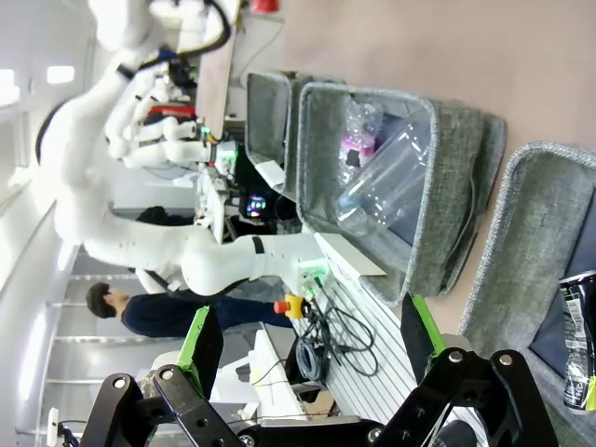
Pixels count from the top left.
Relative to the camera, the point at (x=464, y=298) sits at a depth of 36 cm.
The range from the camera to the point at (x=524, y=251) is 25 cm.
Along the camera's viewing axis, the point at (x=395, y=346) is 67 cm out.
